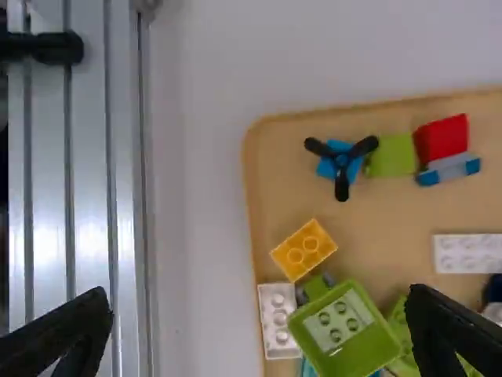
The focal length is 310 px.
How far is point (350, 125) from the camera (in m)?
0.29
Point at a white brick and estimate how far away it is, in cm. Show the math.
Pixel: (278, 318)
Endpoints: (275, 283), (283, 359)
Span in pixels = sqrt((283 - 275)^2 + (359 - 283)^2) = 76 px
Physical span: about 6.5 cm
Distance = focal length * physical span / span in pixels = 310 * 6.5 / 76 = 26.5 cm
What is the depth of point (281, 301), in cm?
27.2
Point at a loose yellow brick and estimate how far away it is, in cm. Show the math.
Pixel: (305, 250)
Endpoints: (280, 269), (326, 232)
Span in pixels = sqrt((326 - 280)^2 + (269 - 232)^2) = 59 px
Physical span: about 5.1 cm
Distance = focal length * physical span / span in pixels = 310 * 5.1 / 59 = 26.8 cm
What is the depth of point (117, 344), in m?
0.28
